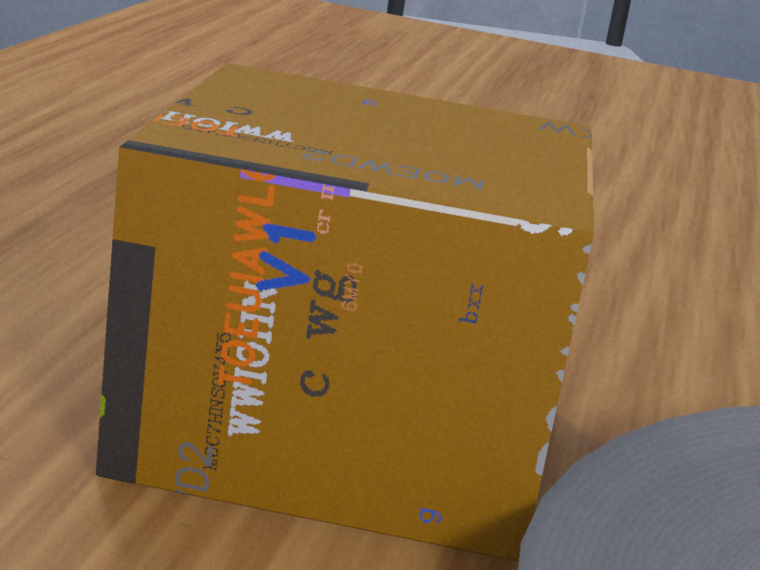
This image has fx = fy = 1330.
Between the box seen at x=345, y=305 and point x=598, y=385, what's closest to the camera?
Answer: the box seen at x=345, y=305
So how far away from us is point x=701, y=564 in this picture?
Answer: 308 mm
Estimate the true distance between point x=598, y=385 and the box seen at x=345, y=305.
Answer: 143 mm
How far back from the lens is point x=610, y=517?
Answer: 312 mm
depth from camera for point x=277, y=202
Answer: 293 mm
